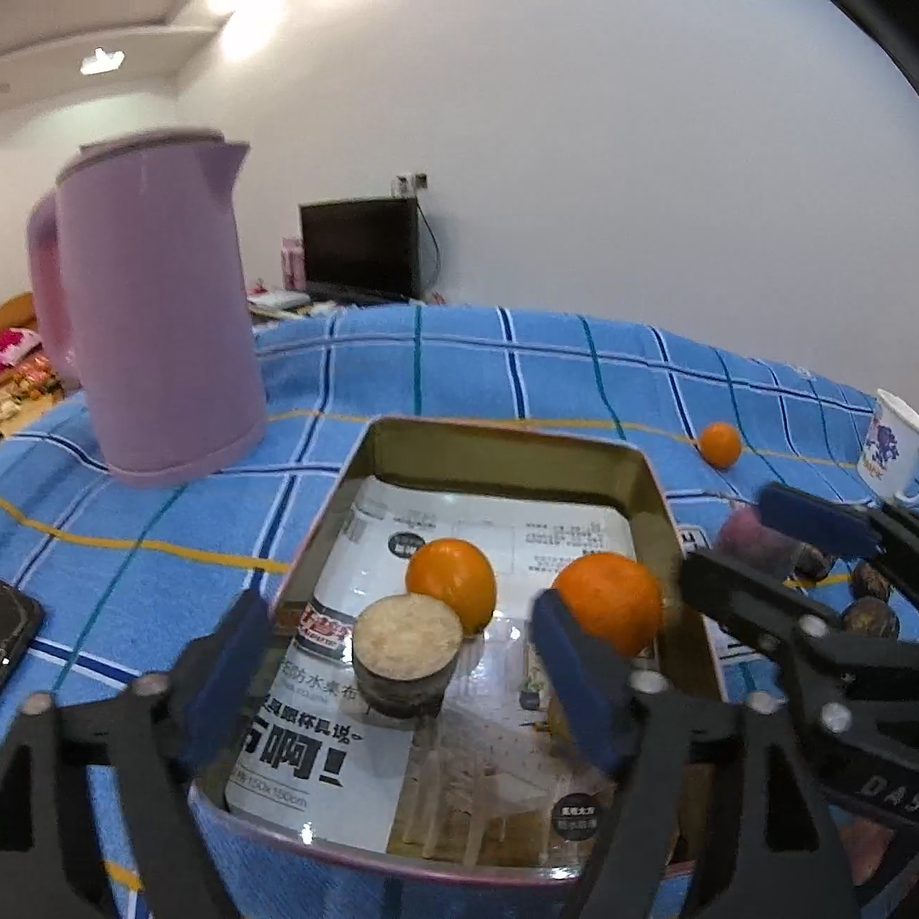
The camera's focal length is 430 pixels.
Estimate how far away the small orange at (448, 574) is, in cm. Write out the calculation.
Real span: about 3.8 cm
Edge pixels: (418, 550), (494, 610)
Apparent span = sqrt((494 - 418)^2 + (610 - 550)^2) = 97 px
Distance = focal length * real span / apparent span = 430 * 3.8 / 97 = 16.8 cm
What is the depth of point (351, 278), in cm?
184.7
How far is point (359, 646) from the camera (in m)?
0.129
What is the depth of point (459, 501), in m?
0.241
